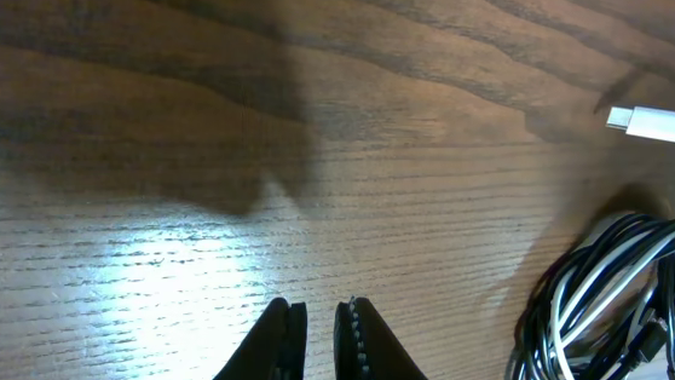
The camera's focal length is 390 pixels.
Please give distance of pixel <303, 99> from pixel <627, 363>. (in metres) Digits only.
0.230
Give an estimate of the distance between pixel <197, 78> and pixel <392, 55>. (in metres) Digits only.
0.054
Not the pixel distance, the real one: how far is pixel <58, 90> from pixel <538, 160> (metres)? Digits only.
0.156
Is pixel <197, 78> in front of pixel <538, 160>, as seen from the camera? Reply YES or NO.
YES
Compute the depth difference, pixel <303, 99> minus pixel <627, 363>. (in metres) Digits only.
-0.112
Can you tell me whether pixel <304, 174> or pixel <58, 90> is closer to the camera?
pixel <58, 90>
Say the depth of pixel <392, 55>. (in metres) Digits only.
0.111
